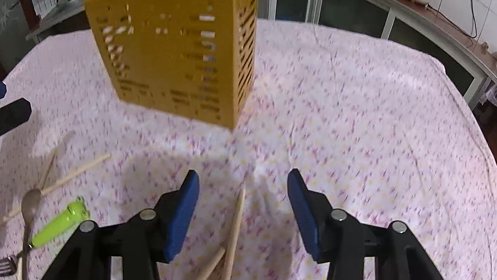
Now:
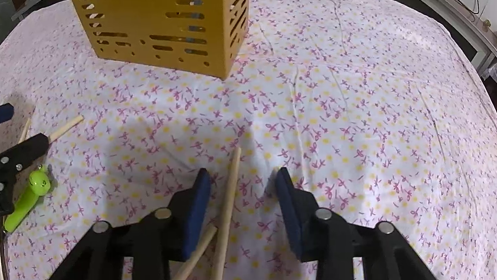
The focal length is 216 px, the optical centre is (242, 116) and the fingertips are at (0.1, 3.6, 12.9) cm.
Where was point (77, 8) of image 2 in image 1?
[103, 55]
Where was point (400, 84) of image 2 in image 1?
[386, 129]
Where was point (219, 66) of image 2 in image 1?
[229, 120]
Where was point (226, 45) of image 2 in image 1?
[235, 103]
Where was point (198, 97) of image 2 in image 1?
[211, 146]
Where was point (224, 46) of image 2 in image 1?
[233, 104]
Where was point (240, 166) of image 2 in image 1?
[245, 203]
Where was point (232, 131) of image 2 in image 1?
[239, 175]
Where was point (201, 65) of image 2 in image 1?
[214, 118]
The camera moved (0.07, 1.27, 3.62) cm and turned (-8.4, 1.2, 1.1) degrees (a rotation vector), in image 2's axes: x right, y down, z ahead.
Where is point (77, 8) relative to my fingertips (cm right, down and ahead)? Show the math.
Match in image 1: (103, 55)
Lens distortion: too large to triangulate
Depth ≈ 13.6 cm
Right of the camera ≈ -15.3 cm
Down from the camera ≈ -10.0 cm
Offset = (right, down, depth) − fingertips = (-15.3, -10.0, 13.6) − (0.1, 3.6, 12.9) = (-15.4, -13.6, 0.7) cm
Would closing now pinch that exact spot? no
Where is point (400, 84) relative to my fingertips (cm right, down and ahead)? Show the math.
Match in image 1: (386, 129)
Lens distortion: too large to triangulate
Depth ≈ 17.0 cm
Right of the camera ≈ 15.6 cm
Down from the camera ≈ -3.2 cm
Offset = (right, down, depth) − fingertips = (15.6, -3.2, 17.0) − (0.1, 3.6, 12.9) = (15.5, -6.8, 4.1) cm
Would closing now pinch that exact spot? no
